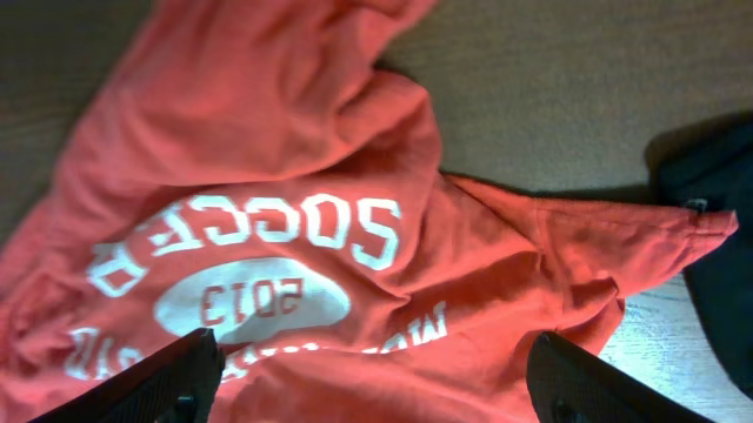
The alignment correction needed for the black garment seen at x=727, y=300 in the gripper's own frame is 22.6 centimeters to the right and 8.1 centimeters down.
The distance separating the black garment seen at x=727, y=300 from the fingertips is 27.1 centimeters.
